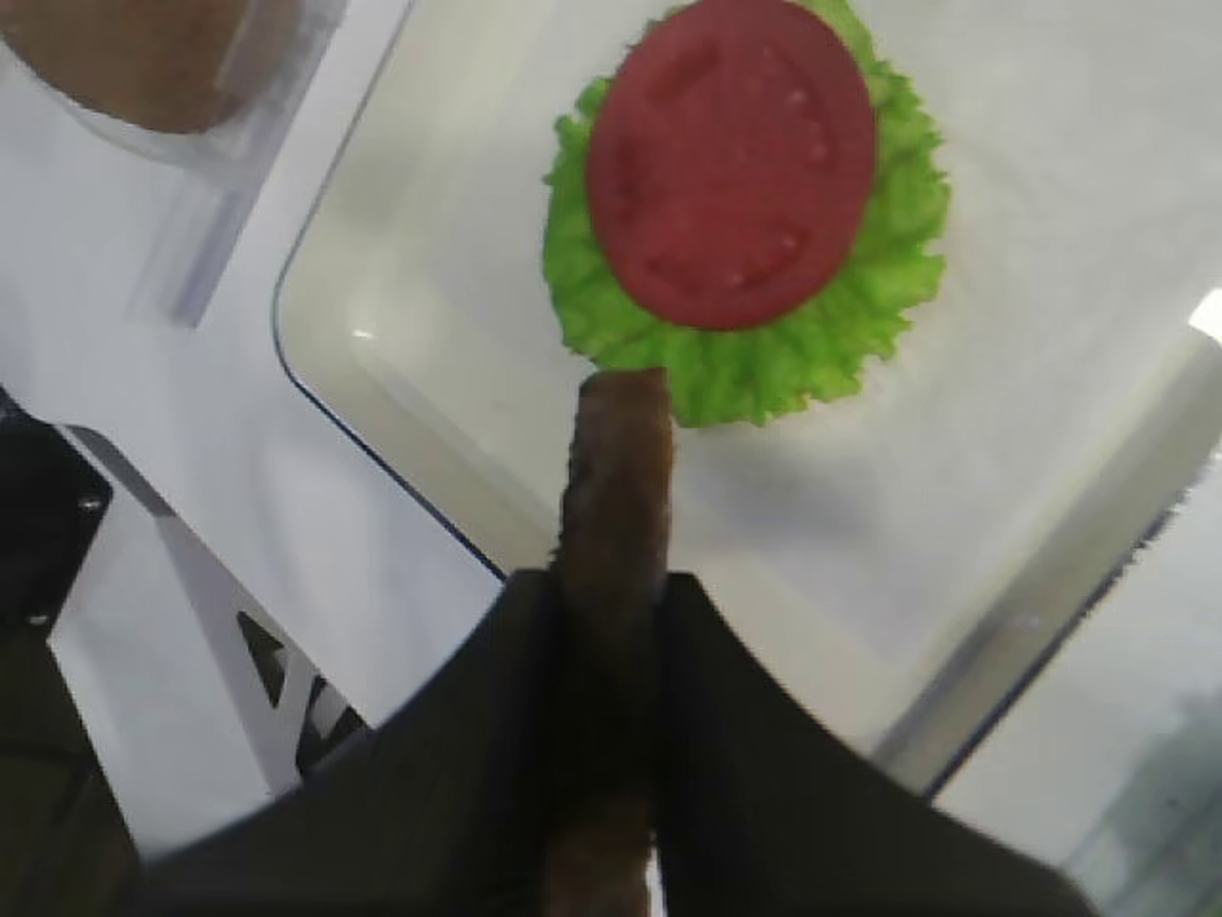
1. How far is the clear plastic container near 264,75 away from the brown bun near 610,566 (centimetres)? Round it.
30 centimeters
